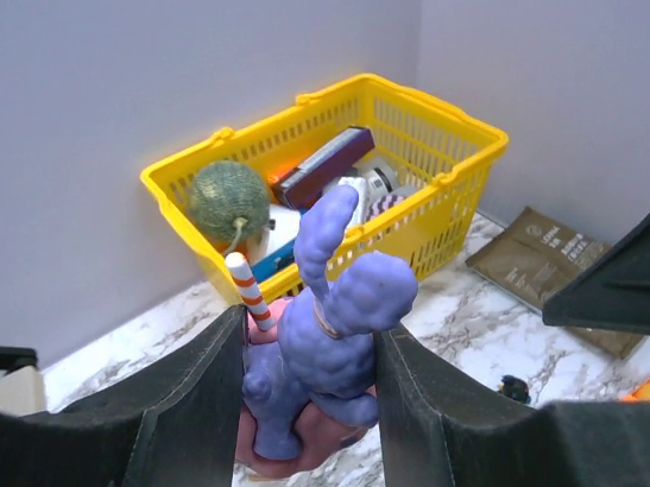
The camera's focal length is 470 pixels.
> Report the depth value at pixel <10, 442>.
Approx. 1.3 inches.
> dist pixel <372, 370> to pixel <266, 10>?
Approx. 27.5 inches.
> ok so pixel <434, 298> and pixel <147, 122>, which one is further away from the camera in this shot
Pixel <434, 298>.
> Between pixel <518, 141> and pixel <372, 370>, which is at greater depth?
Pixel <518, 141>.
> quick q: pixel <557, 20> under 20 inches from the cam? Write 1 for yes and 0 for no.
0
